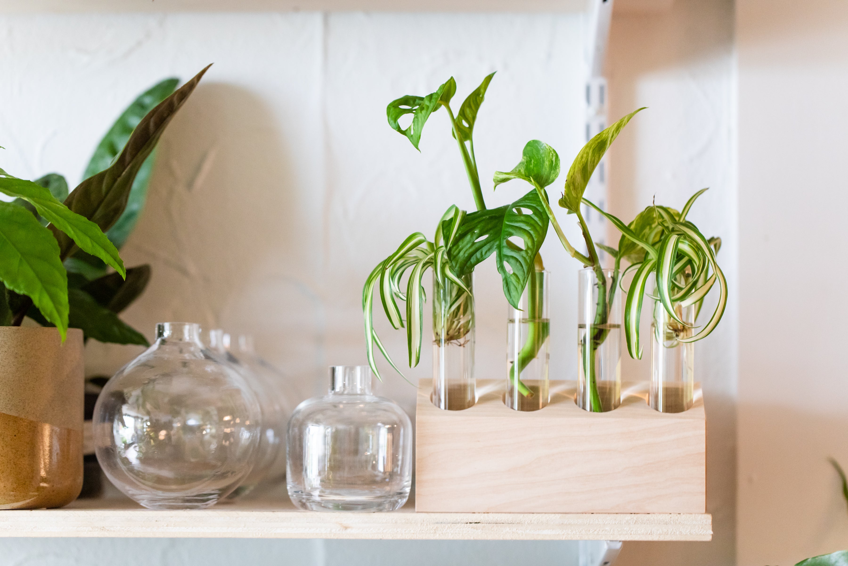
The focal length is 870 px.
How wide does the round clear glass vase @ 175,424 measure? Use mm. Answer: Roughly 127 millimeters.
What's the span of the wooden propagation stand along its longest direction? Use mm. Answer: Looks like 214 millimeters.
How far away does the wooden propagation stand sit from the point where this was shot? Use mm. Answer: About 646 millimeters.
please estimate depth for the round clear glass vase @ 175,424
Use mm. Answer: That's 665 millimeters.
